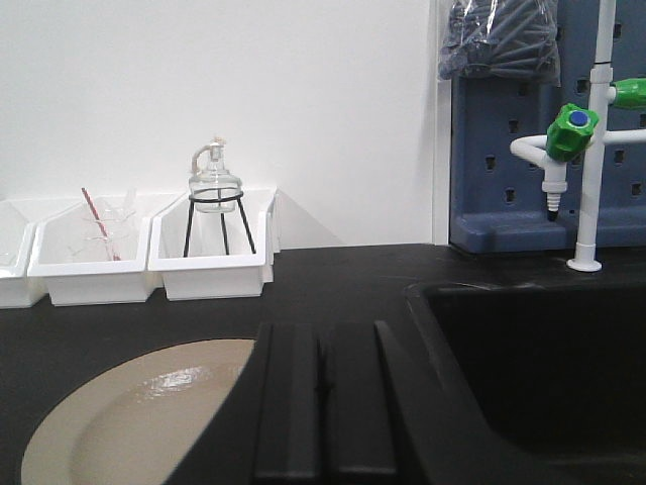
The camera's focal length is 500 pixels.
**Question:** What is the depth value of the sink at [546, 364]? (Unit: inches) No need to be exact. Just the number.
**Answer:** 27

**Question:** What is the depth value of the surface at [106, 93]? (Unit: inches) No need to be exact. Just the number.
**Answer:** 32

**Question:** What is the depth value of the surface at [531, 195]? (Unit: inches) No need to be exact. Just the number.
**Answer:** 33

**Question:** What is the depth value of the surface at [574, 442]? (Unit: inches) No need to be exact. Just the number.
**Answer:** 28

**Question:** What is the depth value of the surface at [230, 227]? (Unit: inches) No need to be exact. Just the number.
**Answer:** 32

